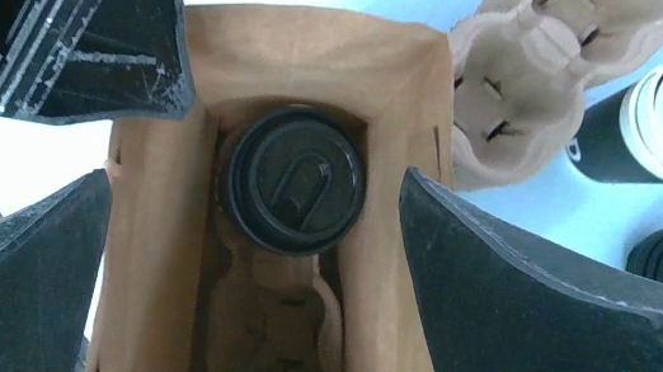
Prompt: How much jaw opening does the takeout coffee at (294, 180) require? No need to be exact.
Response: 8 cm

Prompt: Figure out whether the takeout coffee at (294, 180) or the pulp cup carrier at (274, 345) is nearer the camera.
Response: The takeout coffee

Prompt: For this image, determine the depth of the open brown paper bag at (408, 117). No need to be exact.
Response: 25 cm

